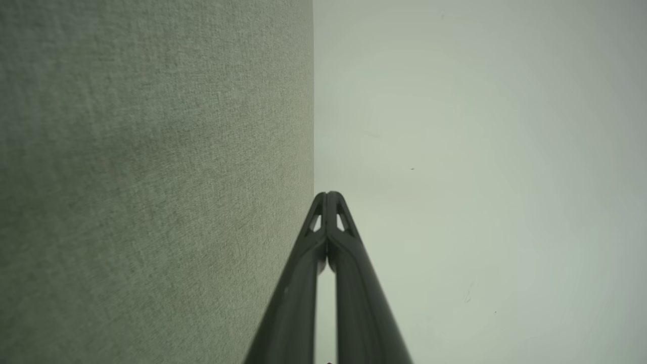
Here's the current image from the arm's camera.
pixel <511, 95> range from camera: 15.1 inches
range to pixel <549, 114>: 15.0 inches
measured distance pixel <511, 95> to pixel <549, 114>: 2.8 inches
